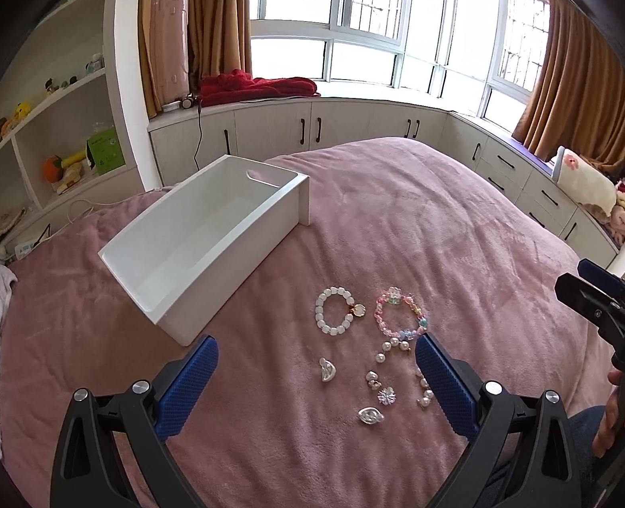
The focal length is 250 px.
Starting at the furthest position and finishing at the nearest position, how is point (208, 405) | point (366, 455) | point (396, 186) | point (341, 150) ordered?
point (341, 150) → point (396, 186) → point (208, 405) → point (366, 455)

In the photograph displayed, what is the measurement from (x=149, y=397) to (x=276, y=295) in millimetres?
271

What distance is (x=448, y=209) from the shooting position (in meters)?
0.473

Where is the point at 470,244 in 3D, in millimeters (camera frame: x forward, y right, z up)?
(407, 306, 23)

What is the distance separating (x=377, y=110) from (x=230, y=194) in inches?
41.53

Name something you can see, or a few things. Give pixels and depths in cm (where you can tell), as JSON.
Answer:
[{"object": "red blanket", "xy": [252, 86], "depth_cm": 87.3}, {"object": "pastel bead bracelet", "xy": [399, 315]}, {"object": "white bead bracelet", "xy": [337, 311]}, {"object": "pink plush bedspread", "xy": [412, 240], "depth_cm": 40.4}, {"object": "white box", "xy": [200, 240], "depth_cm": 40.0}, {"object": "short pearl strand", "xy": [387, 346]}]

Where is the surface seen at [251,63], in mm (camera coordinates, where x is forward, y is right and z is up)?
(1056, -346, 1093)

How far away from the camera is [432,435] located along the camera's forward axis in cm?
19.4

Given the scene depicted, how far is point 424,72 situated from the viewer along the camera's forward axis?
1.671 meters

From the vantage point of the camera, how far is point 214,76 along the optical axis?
0.901 m

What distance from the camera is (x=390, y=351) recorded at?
0.276 meters

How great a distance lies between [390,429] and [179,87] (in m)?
1.278

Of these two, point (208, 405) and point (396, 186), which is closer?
point (208, 405)

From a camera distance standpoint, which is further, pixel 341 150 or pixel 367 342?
pixel 341 150

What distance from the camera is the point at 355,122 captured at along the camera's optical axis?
1.119 metres

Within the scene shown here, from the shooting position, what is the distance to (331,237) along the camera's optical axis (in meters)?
0.404

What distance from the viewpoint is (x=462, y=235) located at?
16.68 inches

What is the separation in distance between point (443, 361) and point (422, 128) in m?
1.646
